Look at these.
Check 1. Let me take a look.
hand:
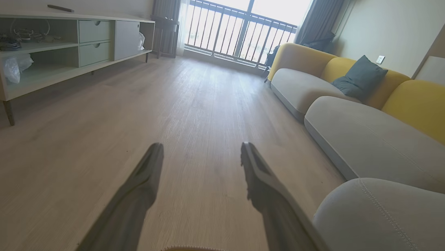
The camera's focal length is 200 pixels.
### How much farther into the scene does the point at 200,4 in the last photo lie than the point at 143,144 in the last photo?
Depth difference is 205.4 centimetres.

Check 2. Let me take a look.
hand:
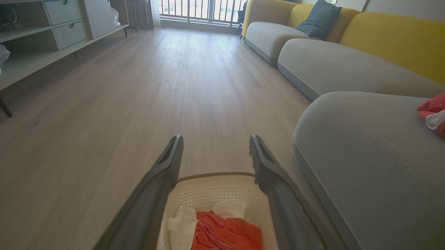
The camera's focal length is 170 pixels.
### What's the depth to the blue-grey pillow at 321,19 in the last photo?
That's 165.7 centimetres.

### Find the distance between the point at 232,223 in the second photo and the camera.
The point at 232,223 in the second photo sits about 47.1 centimetres away.

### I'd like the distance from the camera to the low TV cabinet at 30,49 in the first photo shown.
Somewhere near 84.3 centimetres.

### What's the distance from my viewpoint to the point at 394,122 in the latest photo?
Looks like 42.4 centimetres.

